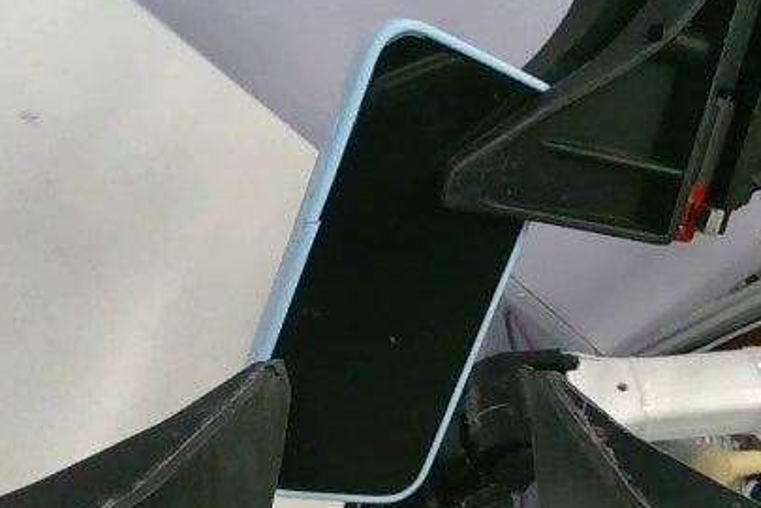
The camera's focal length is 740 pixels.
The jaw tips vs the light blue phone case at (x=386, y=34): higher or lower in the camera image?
lower

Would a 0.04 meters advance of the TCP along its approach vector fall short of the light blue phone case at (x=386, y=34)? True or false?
true

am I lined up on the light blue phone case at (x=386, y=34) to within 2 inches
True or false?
true

